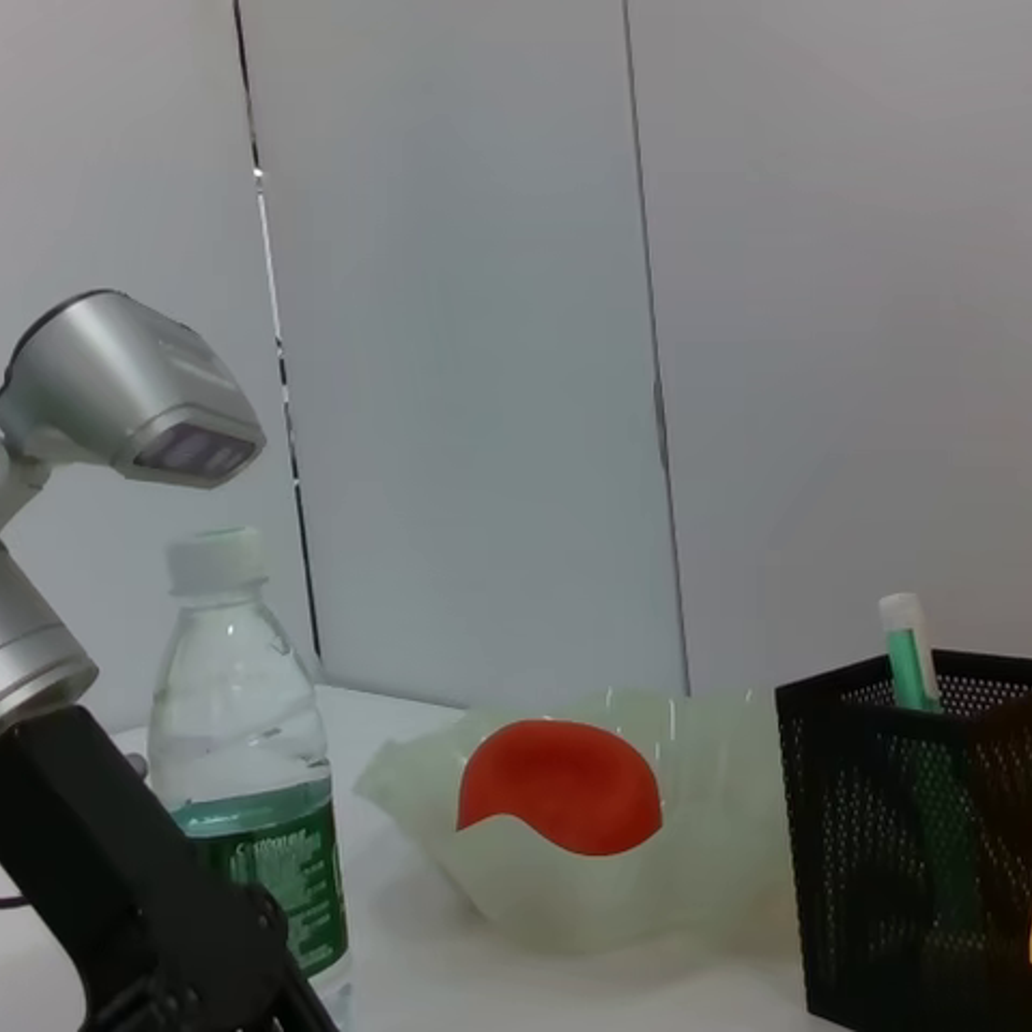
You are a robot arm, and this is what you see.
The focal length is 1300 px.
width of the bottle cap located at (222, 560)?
0.8 inches or so.
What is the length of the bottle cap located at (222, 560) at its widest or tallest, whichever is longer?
Looks like 1.2 inches.
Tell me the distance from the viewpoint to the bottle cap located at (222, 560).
16.9 inches or so.
